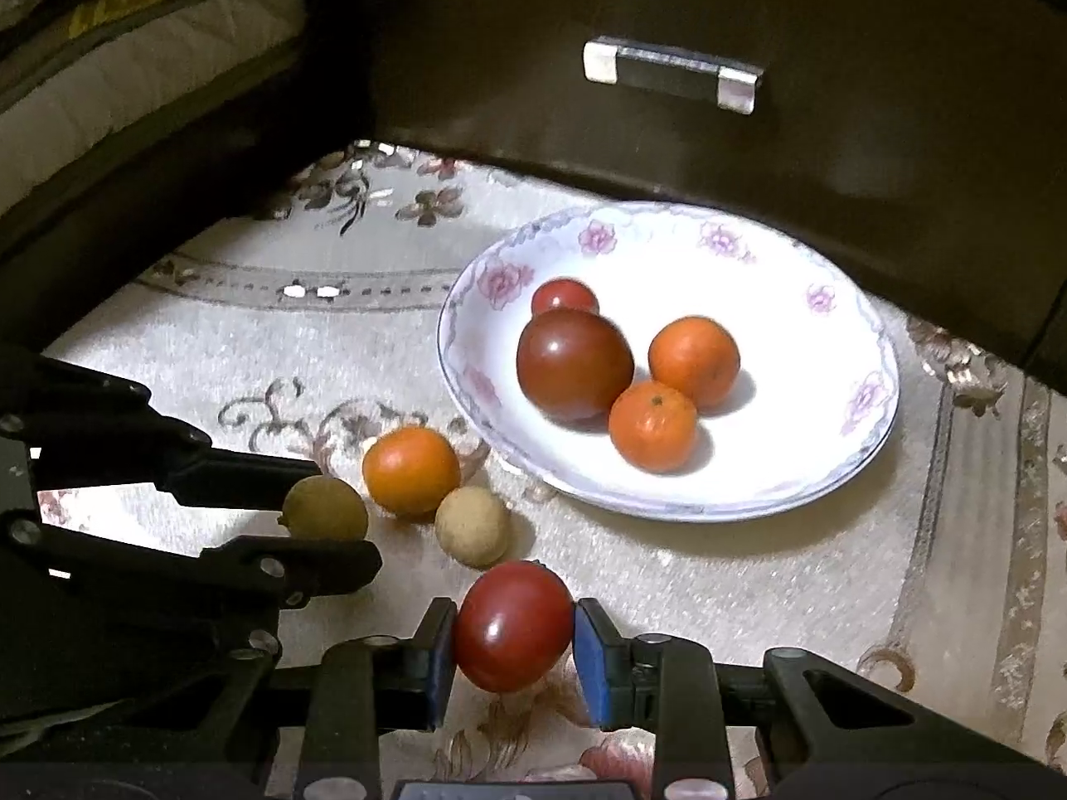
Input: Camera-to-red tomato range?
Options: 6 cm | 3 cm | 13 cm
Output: 13 cm
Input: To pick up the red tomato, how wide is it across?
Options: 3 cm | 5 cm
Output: 3 cm
